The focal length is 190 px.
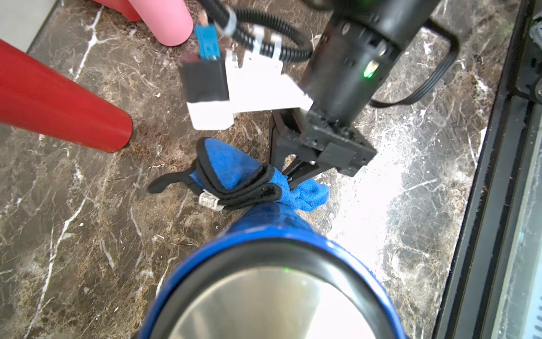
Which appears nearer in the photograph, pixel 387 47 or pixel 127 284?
pixel 387 47

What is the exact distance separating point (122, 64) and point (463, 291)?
0.574 metres

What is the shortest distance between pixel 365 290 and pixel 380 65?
0.124 metres

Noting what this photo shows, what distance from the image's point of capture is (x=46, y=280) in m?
0.263

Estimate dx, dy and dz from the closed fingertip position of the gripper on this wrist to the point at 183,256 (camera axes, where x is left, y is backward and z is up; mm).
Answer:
(117, -165, -62)

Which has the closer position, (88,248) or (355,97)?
(355,97)

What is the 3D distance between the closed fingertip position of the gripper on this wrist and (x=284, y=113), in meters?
0.121

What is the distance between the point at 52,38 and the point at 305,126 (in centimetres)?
46.7

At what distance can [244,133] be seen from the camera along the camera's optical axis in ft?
0.920

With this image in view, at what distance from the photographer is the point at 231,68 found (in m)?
0.134

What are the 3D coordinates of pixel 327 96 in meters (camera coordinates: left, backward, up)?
(-0.043, -0.138, 0.049)

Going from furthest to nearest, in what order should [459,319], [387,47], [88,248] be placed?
1. [88,248]
2. [459,319]
3. [387,47]

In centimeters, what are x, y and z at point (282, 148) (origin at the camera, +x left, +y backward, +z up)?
(-1.1, -16.2, 1.6)

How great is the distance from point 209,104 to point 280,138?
0.060 m

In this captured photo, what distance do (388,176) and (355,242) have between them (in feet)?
0.317

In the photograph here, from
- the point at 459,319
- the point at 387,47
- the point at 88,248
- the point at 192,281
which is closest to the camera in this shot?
the point at 192,281

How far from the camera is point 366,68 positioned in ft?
0.407

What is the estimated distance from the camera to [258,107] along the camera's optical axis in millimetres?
141

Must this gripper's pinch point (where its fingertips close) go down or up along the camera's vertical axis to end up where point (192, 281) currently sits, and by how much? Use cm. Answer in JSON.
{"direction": "up", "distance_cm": 1.7}

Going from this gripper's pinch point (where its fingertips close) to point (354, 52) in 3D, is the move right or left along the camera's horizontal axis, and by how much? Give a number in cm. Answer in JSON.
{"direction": "right", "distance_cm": 5.5}

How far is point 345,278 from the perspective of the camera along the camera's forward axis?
0.062 m

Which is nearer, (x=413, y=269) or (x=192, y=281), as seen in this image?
(x=192, y=281)

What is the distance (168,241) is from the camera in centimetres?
26.4

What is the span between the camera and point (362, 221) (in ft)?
0.842

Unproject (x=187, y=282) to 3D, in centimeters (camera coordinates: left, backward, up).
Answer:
(2.6, -6.0, -3.4)

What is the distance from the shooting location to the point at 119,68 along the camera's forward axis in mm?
305

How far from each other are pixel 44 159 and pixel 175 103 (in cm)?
21.5
